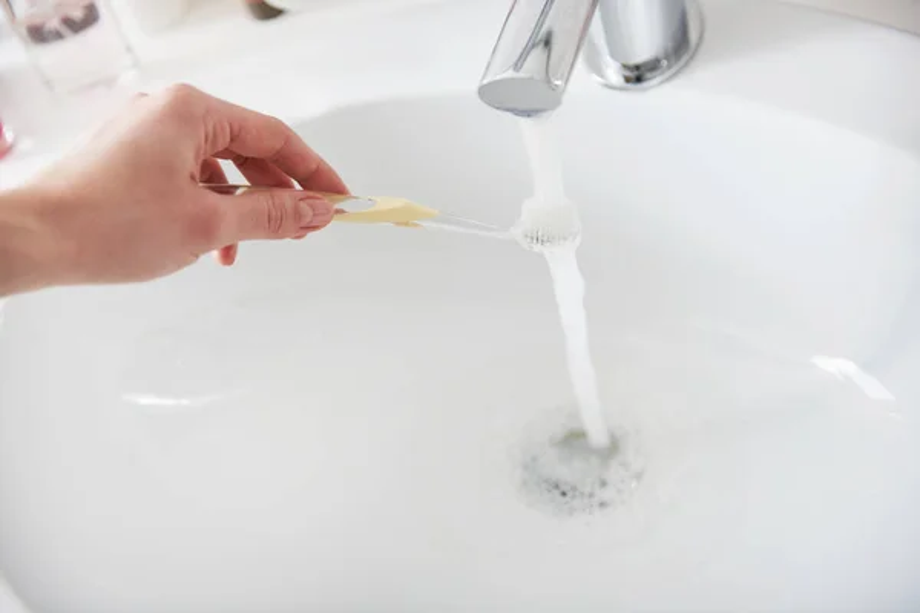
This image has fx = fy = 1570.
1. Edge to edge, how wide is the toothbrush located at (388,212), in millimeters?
Close to 12 millimeters.
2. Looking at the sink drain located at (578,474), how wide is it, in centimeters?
6.3 centimeters or so.
